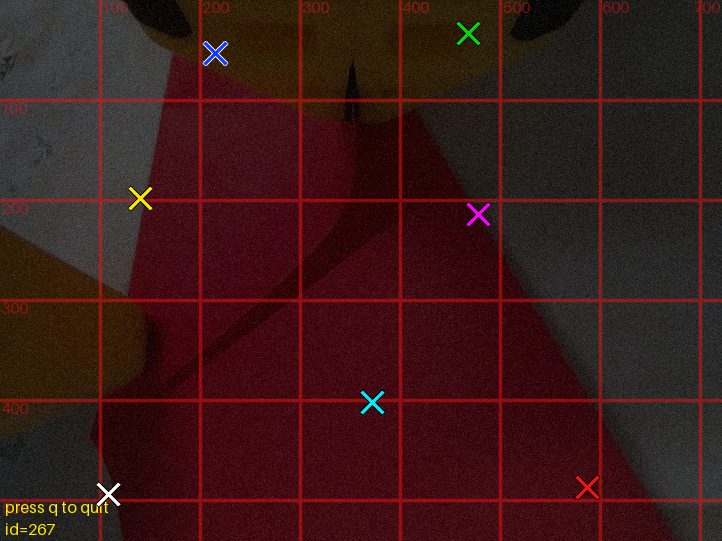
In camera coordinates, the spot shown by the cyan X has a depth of 8.6 cm.
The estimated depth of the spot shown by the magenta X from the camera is 8.4 cm.
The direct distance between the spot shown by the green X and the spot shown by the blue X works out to 3.3 cm.
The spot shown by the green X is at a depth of 6.6 cm.
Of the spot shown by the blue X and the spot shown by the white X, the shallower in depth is the spot shown by the blue X.
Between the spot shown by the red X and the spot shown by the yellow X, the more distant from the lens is the spot shown by the yellow X.
